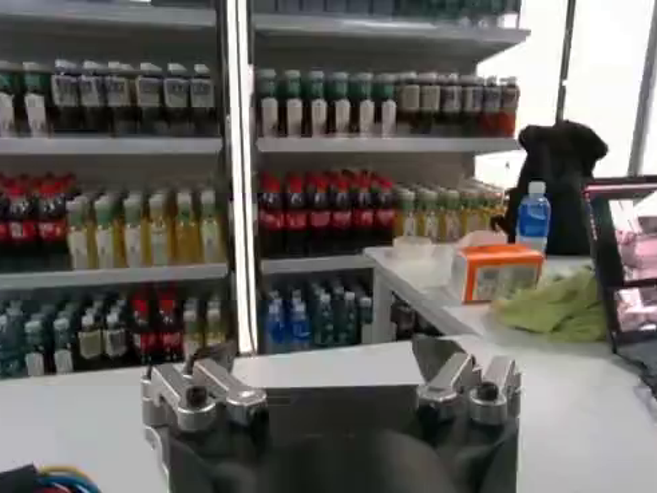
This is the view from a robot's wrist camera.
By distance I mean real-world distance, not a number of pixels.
point (573, 186) / point (328, 235) distance	0.68 m
point (4, 97) distance to camera	1.12 m
point (562, 437) distance from viewpoint	0.44 m
more distant of point (181, 48) / point (573, 186)	point (181, 48)
point (208, 59) range from camera	1.50 m
depth reading for point (347, 280)	1.58 m
